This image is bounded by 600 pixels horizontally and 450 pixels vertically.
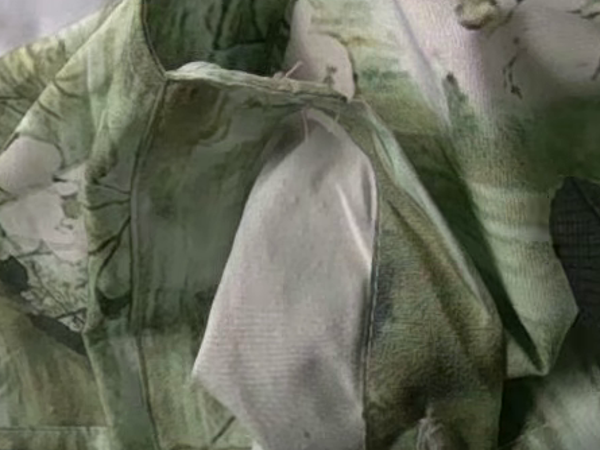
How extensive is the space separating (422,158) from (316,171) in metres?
0.020

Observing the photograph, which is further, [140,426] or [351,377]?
[140,426]

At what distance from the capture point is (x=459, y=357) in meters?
0.152

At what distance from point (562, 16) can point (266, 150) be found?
2.26 inches

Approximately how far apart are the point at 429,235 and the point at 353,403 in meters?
0.033

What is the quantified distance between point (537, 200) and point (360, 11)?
47mm

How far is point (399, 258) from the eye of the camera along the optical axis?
0.154 meters

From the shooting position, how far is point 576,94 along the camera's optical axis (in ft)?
0.508

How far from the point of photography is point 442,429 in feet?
0.503

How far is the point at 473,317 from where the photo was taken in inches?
6.02

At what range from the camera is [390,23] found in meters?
0.159

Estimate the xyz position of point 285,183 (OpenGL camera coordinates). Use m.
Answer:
(-0.003, 0.008, -0.162)

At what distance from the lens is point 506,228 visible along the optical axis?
156 mm

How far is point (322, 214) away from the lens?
15.8 cm

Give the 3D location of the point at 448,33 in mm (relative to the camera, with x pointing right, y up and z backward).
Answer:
(25, 33, -150)

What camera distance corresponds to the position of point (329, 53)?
16.9 cm

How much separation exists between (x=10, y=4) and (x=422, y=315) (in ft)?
0.548

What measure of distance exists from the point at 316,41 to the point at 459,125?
1.34 inches

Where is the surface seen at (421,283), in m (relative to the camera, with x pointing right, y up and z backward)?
(0.020, -0.010, -0.153)
